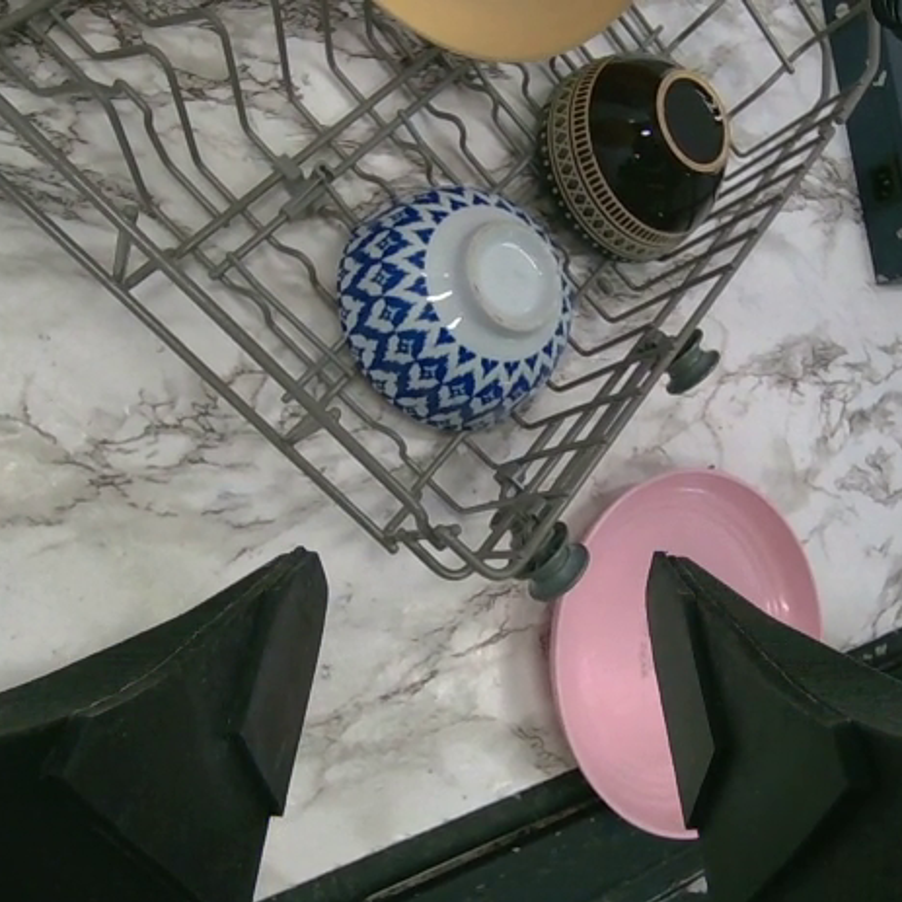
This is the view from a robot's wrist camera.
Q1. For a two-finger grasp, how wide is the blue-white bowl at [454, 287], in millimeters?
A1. 99 mm.

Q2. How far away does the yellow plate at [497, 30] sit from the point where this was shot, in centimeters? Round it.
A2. 29 cm.

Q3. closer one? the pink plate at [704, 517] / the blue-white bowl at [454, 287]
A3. The blue-white bowl.

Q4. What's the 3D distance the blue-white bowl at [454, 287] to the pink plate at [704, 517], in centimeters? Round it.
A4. 22 cm.

